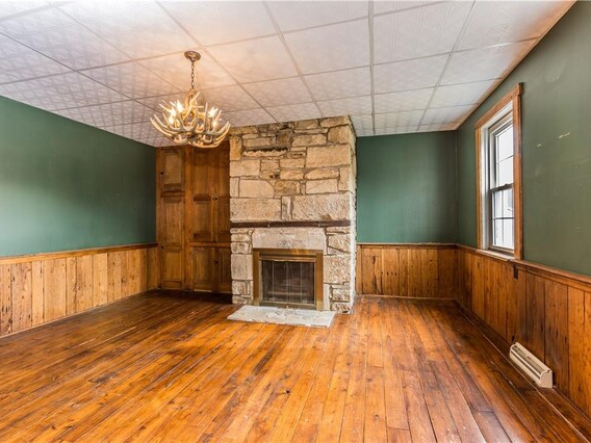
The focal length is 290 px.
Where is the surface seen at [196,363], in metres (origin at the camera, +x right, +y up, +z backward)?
(-0.85, -1.21, -2.50)

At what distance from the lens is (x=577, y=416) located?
178 cm

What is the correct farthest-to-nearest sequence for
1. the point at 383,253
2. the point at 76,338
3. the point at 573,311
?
the point at 383,253, the point at 76,338, the point at 573,311

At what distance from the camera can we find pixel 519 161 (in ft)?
8.46

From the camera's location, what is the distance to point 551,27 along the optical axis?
210 centimetres

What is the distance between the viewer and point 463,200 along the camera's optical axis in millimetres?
4189

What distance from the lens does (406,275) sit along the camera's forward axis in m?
4.56

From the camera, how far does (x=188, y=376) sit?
2.28 meters

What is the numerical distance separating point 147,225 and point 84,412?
370 cm

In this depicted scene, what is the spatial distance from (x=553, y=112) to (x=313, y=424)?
8.84 feet

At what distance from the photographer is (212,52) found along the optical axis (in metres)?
2.37

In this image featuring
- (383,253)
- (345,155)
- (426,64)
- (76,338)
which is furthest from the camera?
(383,253)

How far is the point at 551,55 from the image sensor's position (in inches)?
83.2

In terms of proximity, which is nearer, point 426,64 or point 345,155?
point 426,64

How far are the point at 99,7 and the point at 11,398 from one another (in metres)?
2.67

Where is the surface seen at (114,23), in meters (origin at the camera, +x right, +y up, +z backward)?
(-1.24, 1.36, -2.00)

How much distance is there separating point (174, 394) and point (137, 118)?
11.0 feet

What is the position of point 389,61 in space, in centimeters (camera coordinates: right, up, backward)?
(81, 137, -252)

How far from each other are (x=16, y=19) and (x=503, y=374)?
4.34 meters

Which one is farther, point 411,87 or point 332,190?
point 332,190

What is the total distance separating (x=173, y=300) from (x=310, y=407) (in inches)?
129

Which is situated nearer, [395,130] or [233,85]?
[233,85]

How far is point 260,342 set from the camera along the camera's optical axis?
9.65 feet
